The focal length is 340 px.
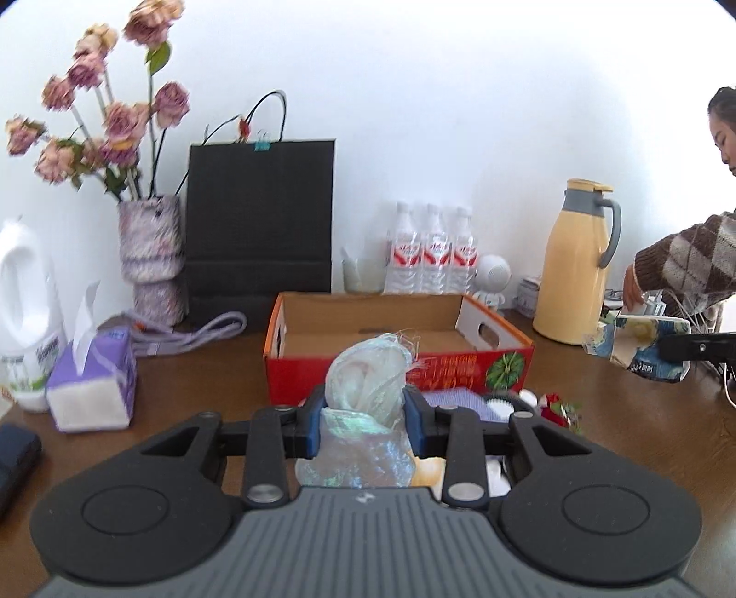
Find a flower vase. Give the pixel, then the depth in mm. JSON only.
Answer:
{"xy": [150, 253], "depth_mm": 490}

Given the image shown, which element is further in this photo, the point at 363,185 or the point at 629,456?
the point at 363,185

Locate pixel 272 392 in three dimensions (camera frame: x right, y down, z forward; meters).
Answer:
(-0.105, 0.092, 0.361)

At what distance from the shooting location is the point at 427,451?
9.9 cm

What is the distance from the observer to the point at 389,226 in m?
0.671

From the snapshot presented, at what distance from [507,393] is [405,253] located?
333mm

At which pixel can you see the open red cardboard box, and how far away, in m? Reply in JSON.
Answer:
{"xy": [452, 371], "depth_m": 0.386}

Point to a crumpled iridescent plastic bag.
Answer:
(368,382)

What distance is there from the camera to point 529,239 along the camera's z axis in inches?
28.70

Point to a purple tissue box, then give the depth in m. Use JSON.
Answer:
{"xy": [94, 382], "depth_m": 0.263}

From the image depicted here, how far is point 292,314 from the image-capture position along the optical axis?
1.846ft

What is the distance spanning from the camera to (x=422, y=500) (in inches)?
2.26

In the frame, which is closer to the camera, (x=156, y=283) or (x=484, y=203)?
(x=156, y=283)

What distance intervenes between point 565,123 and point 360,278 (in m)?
0.635

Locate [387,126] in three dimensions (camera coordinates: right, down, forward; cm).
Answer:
(3.9, -35.5, 60.2)

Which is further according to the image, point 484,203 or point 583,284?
point 484,203

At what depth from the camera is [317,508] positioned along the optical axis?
5.5 cm

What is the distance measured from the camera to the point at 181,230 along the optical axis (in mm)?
542

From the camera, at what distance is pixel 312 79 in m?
0.547

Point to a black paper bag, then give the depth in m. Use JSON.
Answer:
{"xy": [259, 221], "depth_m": 0.523}

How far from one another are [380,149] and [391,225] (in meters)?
0.154

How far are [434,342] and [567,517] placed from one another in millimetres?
522

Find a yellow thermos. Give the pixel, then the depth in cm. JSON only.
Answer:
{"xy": [577, 267], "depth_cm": 53.7}
